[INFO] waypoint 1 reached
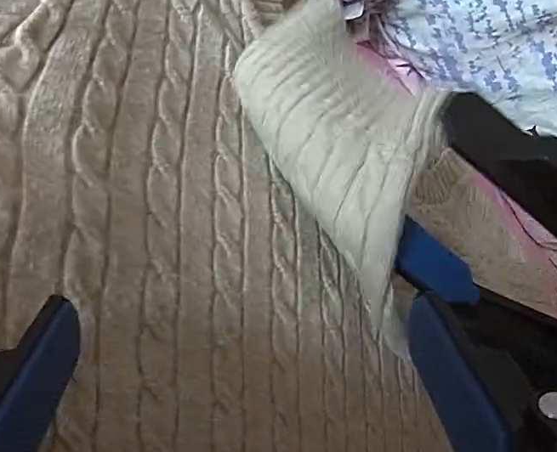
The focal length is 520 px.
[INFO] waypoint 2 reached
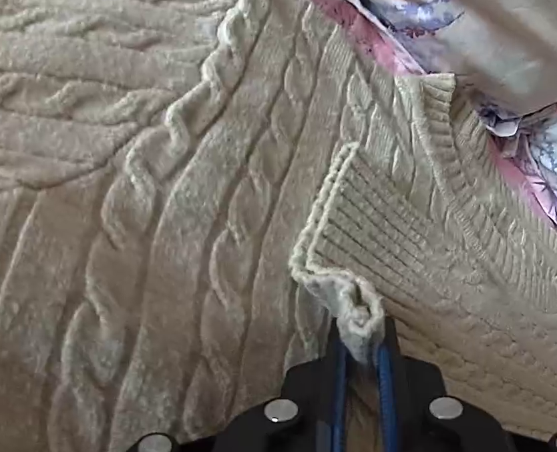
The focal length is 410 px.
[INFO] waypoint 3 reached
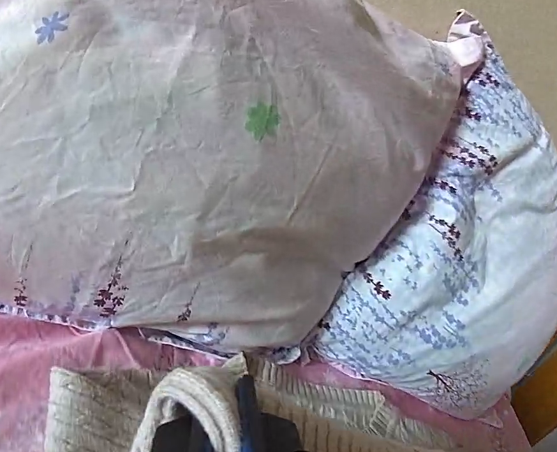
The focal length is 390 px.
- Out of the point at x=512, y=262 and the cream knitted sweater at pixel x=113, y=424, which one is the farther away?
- the point at x=512, y=262
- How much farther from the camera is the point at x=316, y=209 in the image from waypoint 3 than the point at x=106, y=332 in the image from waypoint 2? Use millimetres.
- 202 mm
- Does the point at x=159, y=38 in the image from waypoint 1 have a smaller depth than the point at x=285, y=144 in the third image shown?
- yes
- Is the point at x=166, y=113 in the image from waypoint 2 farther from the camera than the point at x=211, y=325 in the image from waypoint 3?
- no
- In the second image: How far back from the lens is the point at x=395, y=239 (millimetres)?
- 148 mm
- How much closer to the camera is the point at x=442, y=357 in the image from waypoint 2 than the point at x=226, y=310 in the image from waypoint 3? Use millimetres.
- 143 mm
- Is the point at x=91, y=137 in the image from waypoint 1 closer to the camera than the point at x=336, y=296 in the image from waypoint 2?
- no
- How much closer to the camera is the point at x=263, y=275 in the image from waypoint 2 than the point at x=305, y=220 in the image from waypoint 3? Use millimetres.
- 167 mm
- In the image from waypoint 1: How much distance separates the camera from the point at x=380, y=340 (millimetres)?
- 232 mm
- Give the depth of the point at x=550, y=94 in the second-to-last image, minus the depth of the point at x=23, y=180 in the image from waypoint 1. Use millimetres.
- 74 mm
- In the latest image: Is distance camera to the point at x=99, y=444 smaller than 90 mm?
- no
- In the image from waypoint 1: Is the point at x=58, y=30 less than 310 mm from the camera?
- yes
